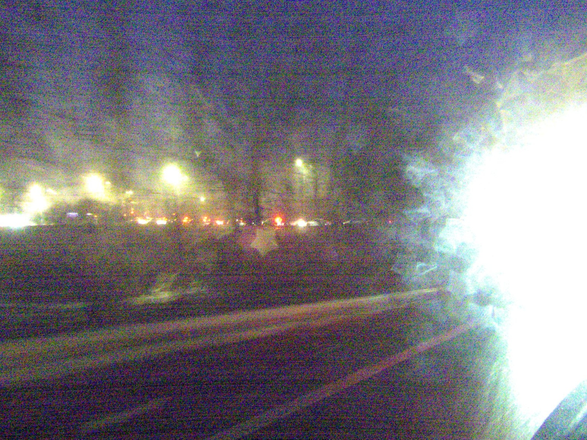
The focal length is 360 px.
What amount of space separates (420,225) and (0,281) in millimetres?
14320

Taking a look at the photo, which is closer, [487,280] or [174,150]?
[487,280]

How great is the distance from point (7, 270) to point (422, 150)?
1401 cm

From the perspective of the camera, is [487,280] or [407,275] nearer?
[487,280]

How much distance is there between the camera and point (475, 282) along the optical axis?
310 inches

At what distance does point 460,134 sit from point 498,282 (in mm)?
10382

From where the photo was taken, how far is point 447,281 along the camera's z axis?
8842mm

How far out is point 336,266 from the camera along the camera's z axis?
9097 mm

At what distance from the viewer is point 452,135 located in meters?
17.2

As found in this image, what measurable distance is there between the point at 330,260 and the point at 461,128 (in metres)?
11.9

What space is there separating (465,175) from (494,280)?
954 cm

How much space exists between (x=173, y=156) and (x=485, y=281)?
398 inches

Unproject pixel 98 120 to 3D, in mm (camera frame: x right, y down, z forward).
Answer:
(-3391, -1669, 6250)

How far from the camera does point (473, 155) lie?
17588mm

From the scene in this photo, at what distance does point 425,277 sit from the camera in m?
9.32

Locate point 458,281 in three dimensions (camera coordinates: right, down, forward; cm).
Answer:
(377, 135, 842)

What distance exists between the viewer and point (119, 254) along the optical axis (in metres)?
9.48

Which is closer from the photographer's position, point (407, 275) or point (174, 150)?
point (407, 275)

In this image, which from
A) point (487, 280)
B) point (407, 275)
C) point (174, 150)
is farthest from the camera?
point (174, 150)

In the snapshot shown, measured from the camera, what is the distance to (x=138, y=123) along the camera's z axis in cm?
735

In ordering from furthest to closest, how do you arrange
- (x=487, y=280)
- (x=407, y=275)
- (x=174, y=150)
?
(x=174, y=150) → (x=407, y=275) → (x=487, y=280)

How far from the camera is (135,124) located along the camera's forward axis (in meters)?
7.34

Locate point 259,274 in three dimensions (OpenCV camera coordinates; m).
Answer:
(-0.87, 1.36, 9.52)
